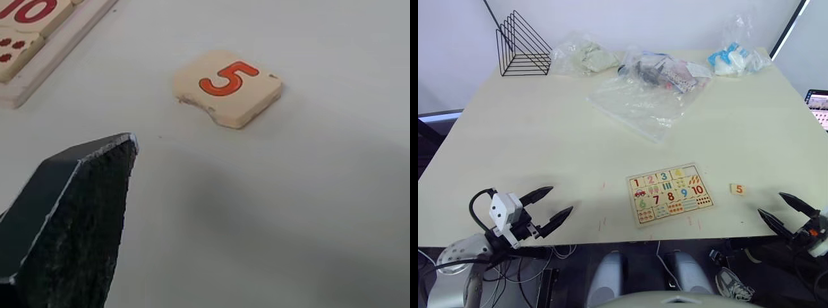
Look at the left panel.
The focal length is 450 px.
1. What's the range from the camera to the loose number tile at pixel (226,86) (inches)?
about 6.1 inches
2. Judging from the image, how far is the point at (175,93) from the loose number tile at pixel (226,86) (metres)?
about 0.018 metres
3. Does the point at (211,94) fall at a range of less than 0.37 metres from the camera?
yep
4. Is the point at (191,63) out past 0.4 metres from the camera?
nope
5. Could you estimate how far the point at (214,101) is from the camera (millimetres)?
about 151 millimetres
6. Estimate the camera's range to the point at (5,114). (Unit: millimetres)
about 164 millimetres
